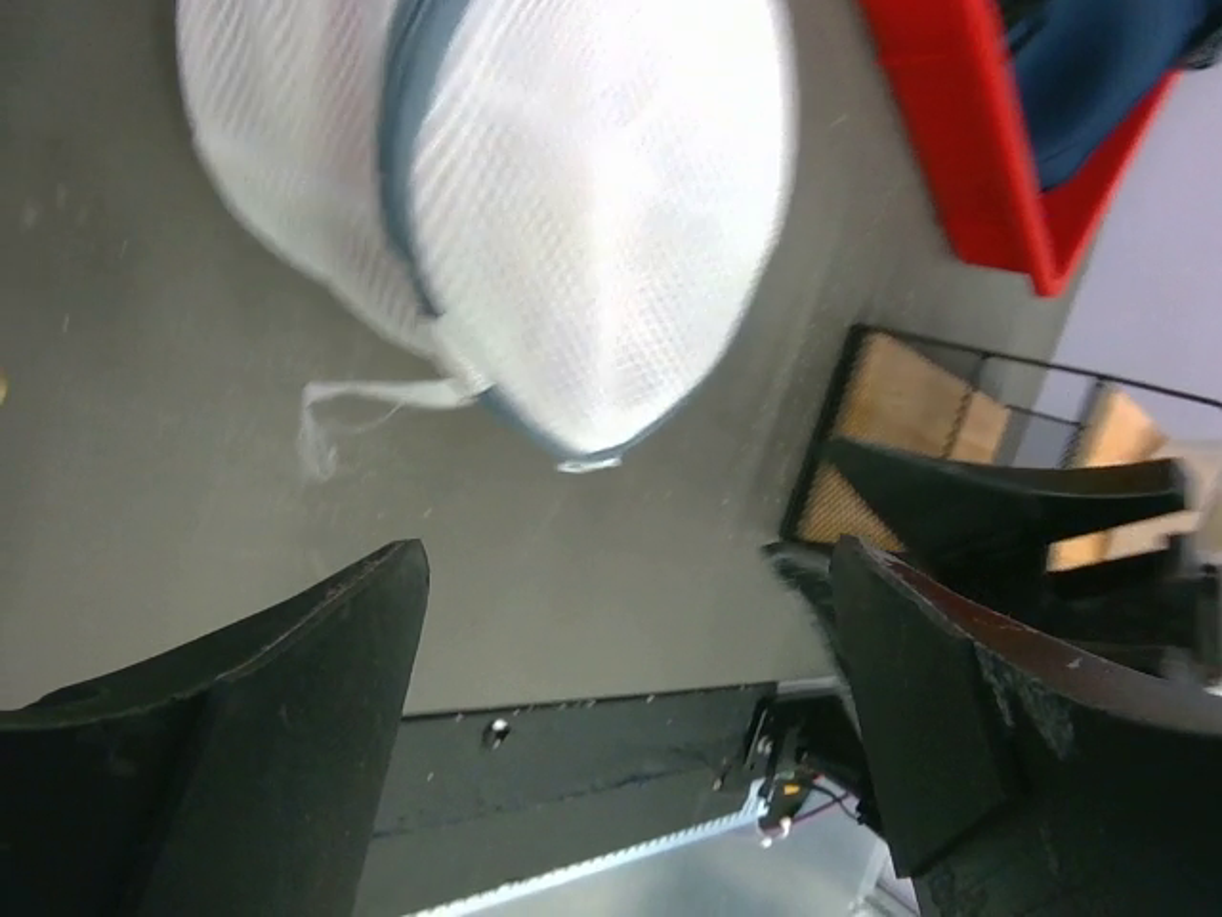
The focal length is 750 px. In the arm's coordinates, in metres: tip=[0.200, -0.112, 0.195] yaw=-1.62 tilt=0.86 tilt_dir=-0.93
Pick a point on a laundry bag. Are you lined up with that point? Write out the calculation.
Laundry bag: at (537, 190)
Spot straight below the gripper: (297, 379)
Offset right in the image ≈ 0.025 m
Offset up in the image ≈ 0.068 m
Image right, in the arm's axes = (cos(yaw), sin(yaw)) = (cos(-1.62), sin(-1.62)) = (-0.049, -0.999)
Image up, in the arm's axes = (-sin(yaw), cos(yaw)) = (0.999, -0.049)
Move = offset right × image right + offset up × image up = 0.025 × (-0.049, -0.999) + 0.068 × (0.999, -0.049) = (0.067, -0.028) m
Goal = tip + move = (0.200, -0.112) + (0.067, -0.028) = (0.267, -0.140) m
Distance to move = √(0.067² + (-0.028)²) = 0.073 m
Lined up (within 0.02 m)? 0.073 ≥ 0.02, so no
